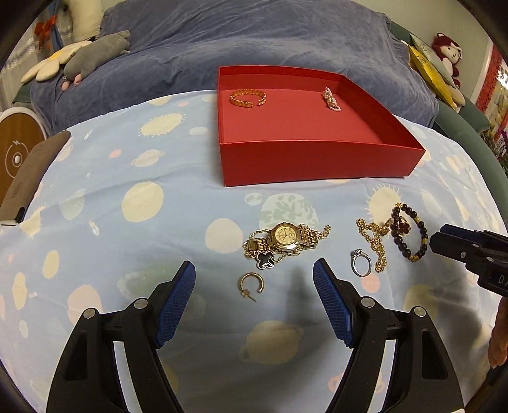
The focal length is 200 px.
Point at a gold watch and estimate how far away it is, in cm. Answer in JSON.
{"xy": [286, 240], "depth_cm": 14.5}
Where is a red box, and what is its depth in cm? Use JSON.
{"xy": [279, 149], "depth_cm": 15.0}
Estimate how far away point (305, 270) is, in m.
0.141
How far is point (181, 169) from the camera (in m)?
0.188
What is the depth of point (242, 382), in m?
0.094
